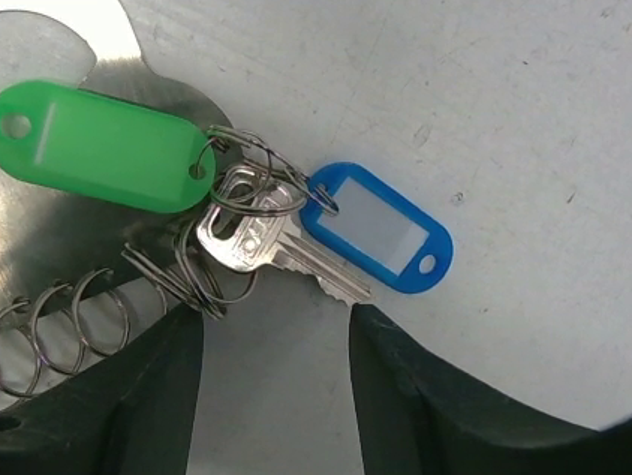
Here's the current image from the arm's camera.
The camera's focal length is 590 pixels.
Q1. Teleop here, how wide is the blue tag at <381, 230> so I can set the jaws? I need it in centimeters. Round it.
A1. approximately 2 centimeters

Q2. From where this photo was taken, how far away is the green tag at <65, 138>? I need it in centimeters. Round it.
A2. approximately 13 centimeters

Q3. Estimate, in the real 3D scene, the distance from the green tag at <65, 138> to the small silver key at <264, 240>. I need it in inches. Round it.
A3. approximately 2 inches

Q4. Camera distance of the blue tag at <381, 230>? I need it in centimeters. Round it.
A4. approximately 16 centimeters

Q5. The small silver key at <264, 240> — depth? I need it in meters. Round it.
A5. approximately 0.15 meters

